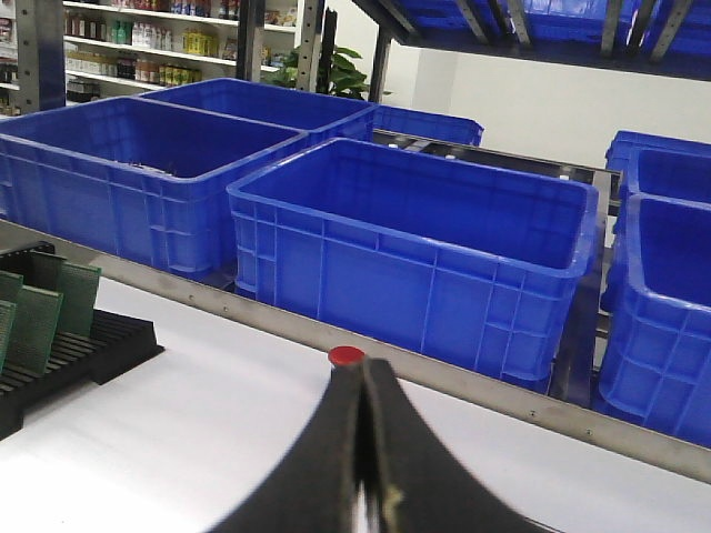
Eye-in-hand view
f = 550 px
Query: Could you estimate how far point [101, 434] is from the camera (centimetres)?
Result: 49.8 centimetres
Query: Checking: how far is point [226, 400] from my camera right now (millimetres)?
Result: 573 millimetres
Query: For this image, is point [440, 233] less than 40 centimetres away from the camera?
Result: no
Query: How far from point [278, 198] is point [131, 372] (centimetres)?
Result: 31.4 centimetres
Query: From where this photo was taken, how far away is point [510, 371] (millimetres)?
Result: 608 millimetres
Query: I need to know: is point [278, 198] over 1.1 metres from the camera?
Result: no
